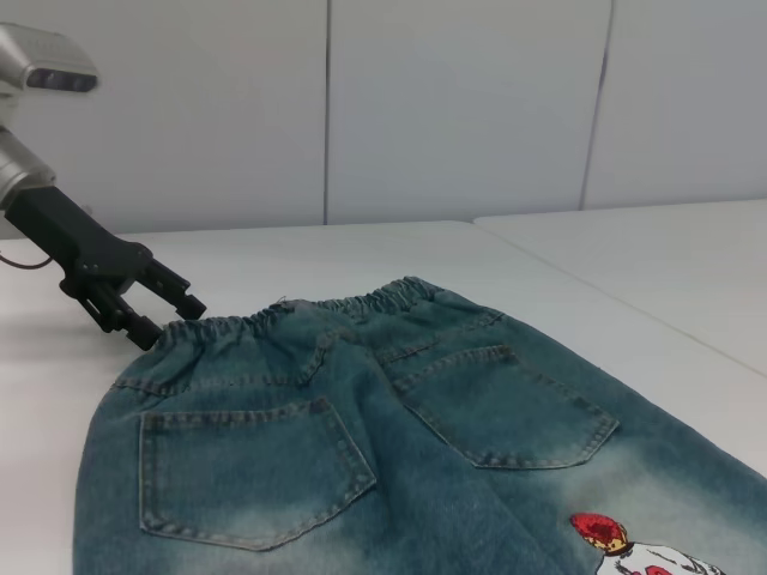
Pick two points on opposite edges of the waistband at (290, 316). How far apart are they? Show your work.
Real size: about 25.5 cm
Opposite edges: (157, 342), (440, 288)
Size in the image = sqrt((440 - 157)^2 + (342 - 288)^2) = 288 px
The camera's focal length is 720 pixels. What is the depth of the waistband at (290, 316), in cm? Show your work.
Depth = focal length * real size / size in the image = 720 * 25.5 / 288 = 63.8 cm
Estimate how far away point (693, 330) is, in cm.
66.4
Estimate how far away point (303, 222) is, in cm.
94.5
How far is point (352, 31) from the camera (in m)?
0.866
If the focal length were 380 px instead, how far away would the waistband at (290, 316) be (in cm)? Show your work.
Depth = focal length * real size / size in the image = 380 * 25.5 / 288 = 33.6 cm
